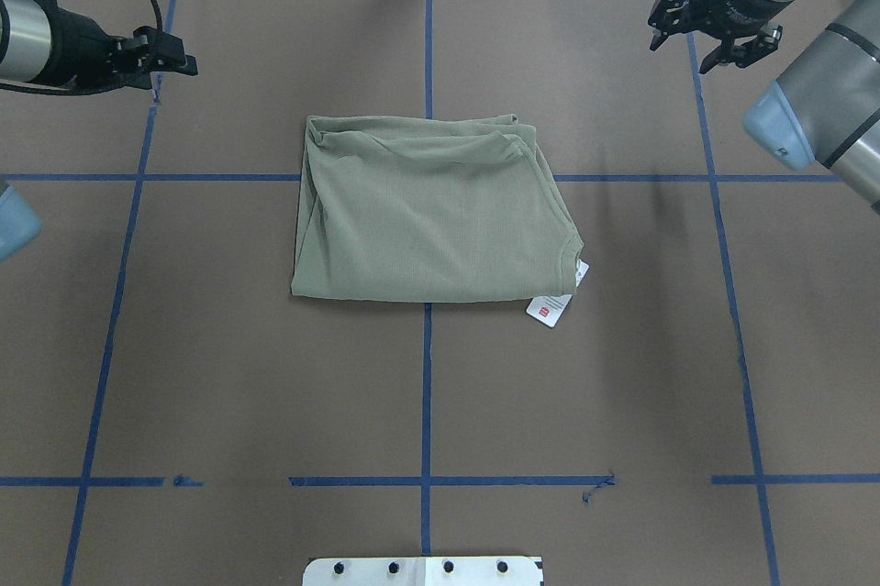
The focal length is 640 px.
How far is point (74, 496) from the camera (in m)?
0.743
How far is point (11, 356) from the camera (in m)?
0.797
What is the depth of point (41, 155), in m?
0.901
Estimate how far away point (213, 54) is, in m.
0.970
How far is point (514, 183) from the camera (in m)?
0.883
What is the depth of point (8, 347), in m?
0.803
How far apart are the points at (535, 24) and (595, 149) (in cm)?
22.9
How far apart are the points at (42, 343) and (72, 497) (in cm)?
19.9
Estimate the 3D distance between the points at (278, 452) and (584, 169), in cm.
55.0
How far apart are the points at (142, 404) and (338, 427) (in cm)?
24.3
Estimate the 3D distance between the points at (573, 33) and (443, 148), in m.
0.304
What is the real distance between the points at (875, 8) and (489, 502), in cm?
61.6
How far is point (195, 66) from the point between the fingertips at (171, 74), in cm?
4.8
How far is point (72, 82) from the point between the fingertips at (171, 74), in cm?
14.9
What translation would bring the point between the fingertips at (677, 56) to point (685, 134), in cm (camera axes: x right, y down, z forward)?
6.0, 7.2, 13.2
